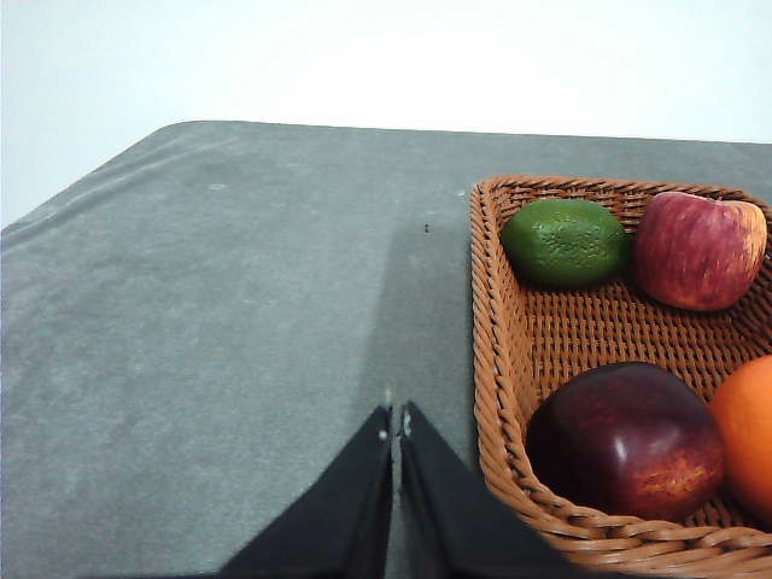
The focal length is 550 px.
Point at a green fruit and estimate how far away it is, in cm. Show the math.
Pixel: (566, 239)
Edge pixels: (565, 198), (565, 290)
Size in the image = 290 − 198 = 92 px
Physical size ≈ 5.9 cm
Distance = focal length × physical size / size in the image = 550 × 5.9 / 92 = 35.3 cm
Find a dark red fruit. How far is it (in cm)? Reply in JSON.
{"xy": [626, 440], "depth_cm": 19.0}
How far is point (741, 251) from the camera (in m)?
0.311
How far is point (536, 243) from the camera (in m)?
0.343
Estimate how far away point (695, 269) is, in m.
0.316
